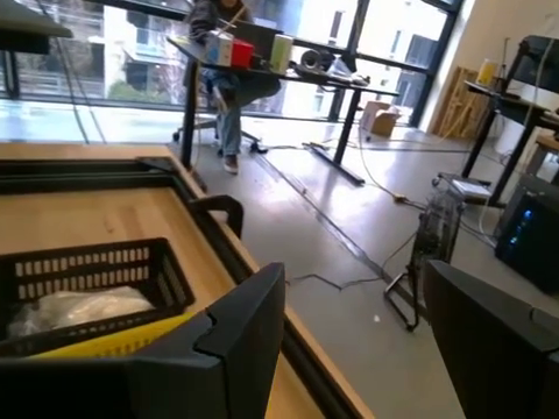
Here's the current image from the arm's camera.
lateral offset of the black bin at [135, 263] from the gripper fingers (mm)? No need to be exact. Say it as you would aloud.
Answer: Left two hundred nineteen millimetres.
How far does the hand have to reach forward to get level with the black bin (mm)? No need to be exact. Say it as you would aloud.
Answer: Two hundred sixty-eight millimetres.
